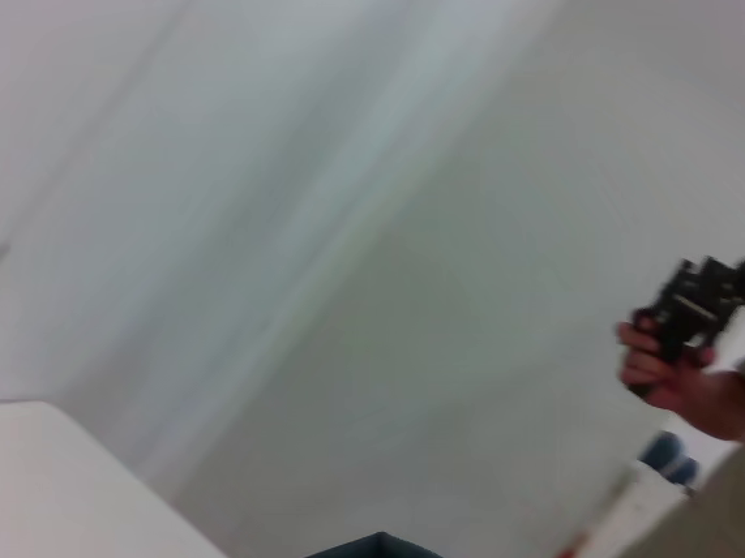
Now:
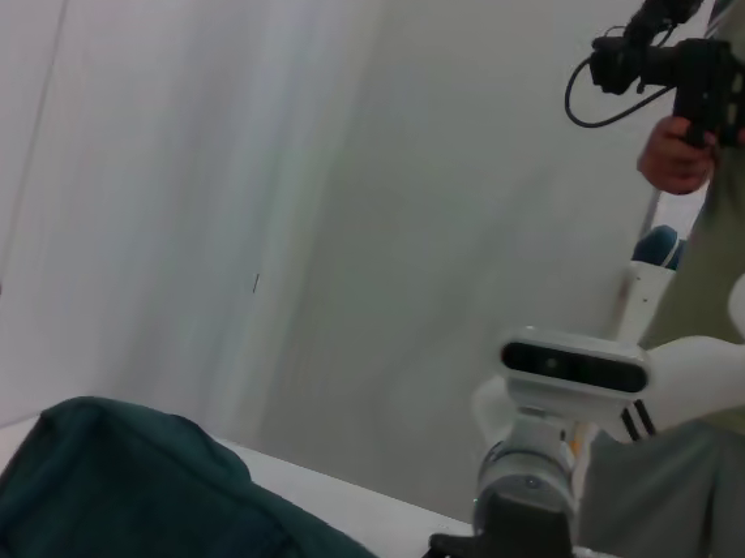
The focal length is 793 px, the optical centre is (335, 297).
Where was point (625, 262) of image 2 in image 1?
[629, 460]
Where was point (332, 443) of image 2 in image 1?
[257, 523]
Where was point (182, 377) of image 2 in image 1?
[144, 406]
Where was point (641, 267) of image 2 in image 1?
[644, 472]
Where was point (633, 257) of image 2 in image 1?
[639, 456]
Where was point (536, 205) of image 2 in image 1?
[566, 365]
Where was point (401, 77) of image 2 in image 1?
[483, 182]
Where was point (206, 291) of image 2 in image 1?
[213, 324]
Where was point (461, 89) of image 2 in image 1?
[538, 219]
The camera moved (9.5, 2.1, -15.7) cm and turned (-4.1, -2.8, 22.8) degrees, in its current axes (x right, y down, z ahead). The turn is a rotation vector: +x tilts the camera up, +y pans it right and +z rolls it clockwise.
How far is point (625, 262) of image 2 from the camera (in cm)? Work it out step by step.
Match in image 1: (629, 460)
Lens distortion: small
With the camera's turn undone = (629, 460) rotated by (4.1, 2.8, -22.8) degrees = (701, 270)
Parallax in x = 701 - 625 = 76 px
Pixels from centre = 701 - 335 = 366 px
Depth = (focal length * move right - pixels from centre * move ahead) / parallax = (793 * 9.5 - 366 * (-15.7)) / 76 = (7533.5 - (-5746.2)) / 76 = 13279.7 / 76 = 174.7 cm
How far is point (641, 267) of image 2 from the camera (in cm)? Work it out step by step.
Match in image 1: (644, 472)
Lens distortion: small
With the camera's turn undone = (644, 472) rotated by (4.1, 2.8, -22.8) degrees = (720, 276)
Parallax in x = 720 - 641 = 79 px
Pixels from centre = 720 - 335 = 385 px
Depth = (focal length * move right - pixels from centre * move ahead) / parallax = (793 * 9.5 - 385 * (-15.7)) / 79 = (7533.5 - (-6044.5)) / 79 = 13578 / 79 = 171.9 cm
